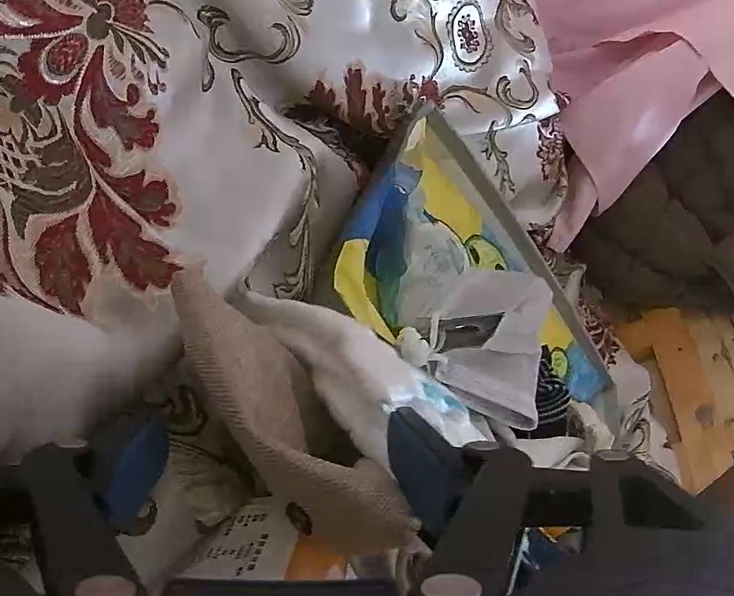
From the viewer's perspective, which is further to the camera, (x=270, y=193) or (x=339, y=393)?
(x=270, y=193)

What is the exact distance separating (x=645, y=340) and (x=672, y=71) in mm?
350

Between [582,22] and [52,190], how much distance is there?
2.843ft

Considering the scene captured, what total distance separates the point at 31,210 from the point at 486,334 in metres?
0.197

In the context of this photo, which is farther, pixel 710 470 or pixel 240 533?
pixel 710 470

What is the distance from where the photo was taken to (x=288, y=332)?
17.0 cm

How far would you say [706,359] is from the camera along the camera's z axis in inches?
26.94

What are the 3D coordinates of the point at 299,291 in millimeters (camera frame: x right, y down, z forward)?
(-30, -3, 263)

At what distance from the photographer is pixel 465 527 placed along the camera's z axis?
0.077m

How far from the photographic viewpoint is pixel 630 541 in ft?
0.228

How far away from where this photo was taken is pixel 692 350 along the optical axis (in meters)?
0.689

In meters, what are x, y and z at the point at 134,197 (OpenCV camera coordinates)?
(-0.082, -0.036, 0.197)

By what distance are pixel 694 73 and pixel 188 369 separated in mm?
746

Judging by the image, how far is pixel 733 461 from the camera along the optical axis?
0.581 m

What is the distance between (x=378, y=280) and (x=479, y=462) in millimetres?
187

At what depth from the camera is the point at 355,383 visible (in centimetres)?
15.3

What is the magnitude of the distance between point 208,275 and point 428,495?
131 mm

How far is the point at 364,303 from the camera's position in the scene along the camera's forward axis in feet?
0.854

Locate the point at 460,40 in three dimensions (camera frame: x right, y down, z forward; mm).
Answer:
(87, -223, 481)

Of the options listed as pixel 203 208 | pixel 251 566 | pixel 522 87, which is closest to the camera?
pixel 251 566

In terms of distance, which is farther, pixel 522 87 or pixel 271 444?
pixel 522 87

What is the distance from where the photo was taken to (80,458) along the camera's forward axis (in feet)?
0.297

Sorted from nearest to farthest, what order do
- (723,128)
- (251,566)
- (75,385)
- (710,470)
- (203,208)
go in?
(75,385) < (251,566) < (203,208) < (710,470) < (723,128)
